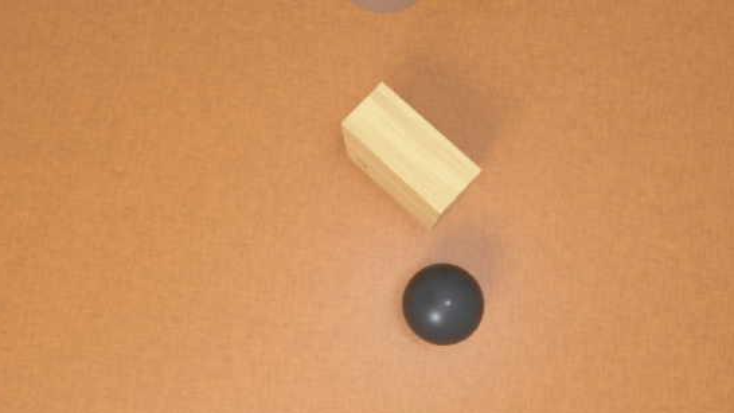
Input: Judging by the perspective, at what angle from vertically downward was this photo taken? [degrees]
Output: Approx. 12°.
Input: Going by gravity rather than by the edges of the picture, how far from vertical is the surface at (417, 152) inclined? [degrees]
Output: Approx. 90°.
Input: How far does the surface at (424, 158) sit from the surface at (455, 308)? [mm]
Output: Approx. 115 mm.
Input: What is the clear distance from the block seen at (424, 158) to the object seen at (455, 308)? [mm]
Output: Approx. 32 mm.
